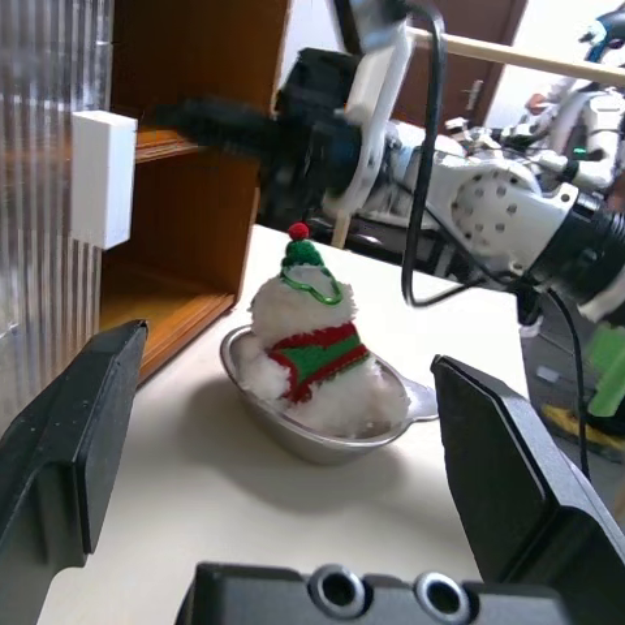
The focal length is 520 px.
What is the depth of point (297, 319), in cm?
33.2
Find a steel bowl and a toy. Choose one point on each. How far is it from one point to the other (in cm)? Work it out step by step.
Steel bowl: at (317, 448), depth ≈ 31.5 cm
Toy: at (305, 361), depth ≈ 33.5 cm
Offset in the image plane ≈ 5.2 cm
Depth offset = 33.5 - 31.5 = 2.0 cm
Total distance = √(offset in the image plane² + depth offset²) = √(5.2² + 2.0²) = 5.6 cm
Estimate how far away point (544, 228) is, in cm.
28.8
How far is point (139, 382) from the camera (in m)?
0.373
